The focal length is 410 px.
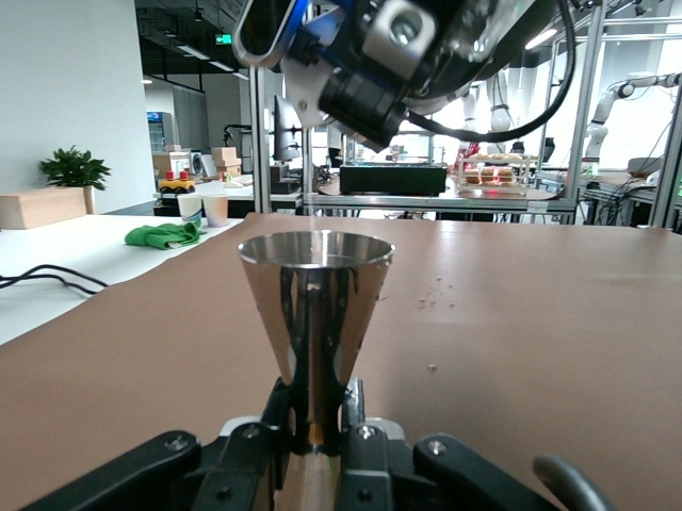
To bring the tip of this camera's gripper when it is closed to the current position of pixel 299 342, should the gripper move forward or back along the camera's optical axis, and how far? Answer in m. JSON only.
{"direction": "back", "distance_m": 0.049}

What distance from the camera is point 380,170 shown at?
184.0cm

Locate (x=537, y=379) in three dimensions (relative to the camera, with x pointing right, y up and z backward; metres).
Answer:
(0.189, -0.117, -0.401)

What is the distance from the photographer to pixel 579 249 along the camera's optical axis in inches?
35.95

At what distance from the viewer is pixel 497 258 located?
32.99 inches

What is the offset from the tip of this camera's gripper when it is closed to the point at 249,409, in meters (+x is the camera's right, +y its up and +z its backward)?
(-0.070, -0.066, -0.188)

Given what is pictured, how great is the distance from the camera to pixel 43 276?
0.696 metres

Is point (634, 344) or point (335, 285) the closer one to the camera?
point (335, 285)

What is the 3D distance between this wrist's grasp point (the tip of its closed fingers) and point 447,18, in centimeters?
20.3

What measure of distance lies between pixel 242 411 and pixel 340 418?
243 millimetres

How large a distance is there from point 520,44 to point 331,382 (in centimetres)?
23.2

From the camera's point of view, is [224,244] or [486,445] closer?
[486,445]

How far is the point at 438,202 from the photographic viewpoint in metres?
1.797

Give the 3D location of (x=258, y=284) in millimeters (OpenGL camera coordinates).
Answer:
(-24, -7, -114)

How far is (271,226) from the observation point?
113.1 cm

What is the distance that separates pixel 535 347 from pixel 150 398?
0.402m

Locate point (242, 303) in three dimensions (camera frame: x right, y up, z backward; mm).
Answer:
(-145, -62, -586)

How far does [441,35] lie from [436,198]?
1.631m

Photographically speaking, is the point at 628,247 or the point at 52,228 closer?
the point at 628,247

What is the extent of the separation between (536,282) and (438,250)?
0.243m

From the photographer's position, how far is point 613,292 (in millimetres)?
644

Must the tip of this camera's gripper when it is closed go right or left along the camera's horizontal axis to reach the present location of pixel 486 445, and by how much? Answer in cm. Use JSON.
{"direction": "right", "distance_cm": 11.8}

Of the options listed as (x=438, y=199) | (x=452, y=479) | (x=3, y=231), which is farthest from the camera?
(x=438, y=199)

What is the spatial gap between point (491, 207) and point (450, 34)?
5.489 ft

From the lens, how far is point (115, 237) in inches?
40.20

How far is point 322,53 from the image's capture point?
23.6 centimetres

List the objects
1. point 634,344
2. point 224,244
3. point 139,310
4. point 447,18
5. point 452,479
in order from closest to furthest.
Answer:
point 452,479 < point 447,18 < point 634,344 < point 139,310 < point 224,244
